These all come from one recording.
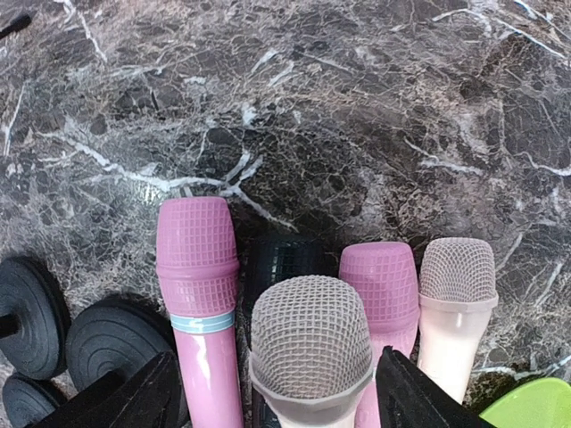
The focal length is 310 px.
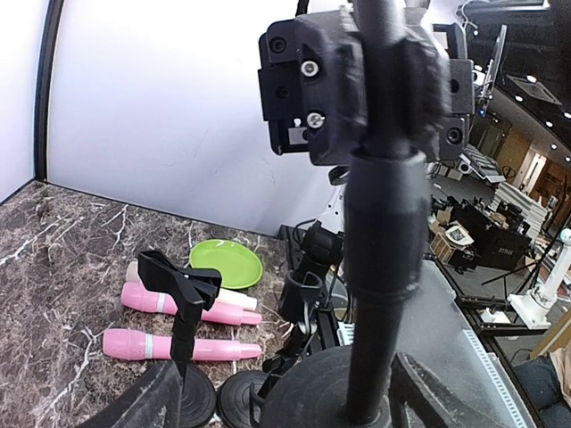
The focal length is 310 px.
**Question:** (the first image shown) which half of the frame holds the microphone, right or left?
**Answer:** Right.

